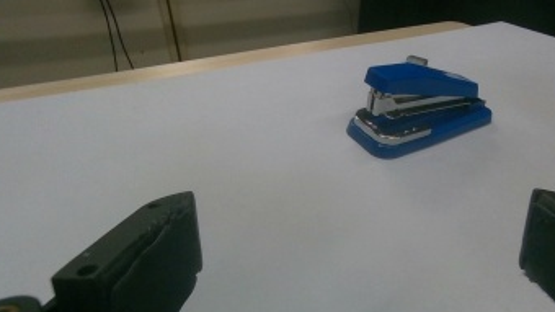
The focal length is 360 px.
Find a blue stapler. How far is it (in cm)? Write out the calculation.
Pixel: (425, 106)
Endpoints: (350, 124), (470, 81)
Apparent span = sqrt((470 - 350)^2 + (124 - 81)^2) = 127 px
True span: about 11.0 cm
Depth = focal length * true span / apparent span = 360 * 11.0 / 127 = 31.2 cm
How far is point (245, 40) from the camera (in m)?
1.542
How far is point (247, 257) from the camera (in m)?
0.195
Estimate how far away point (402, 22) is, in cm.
132.2
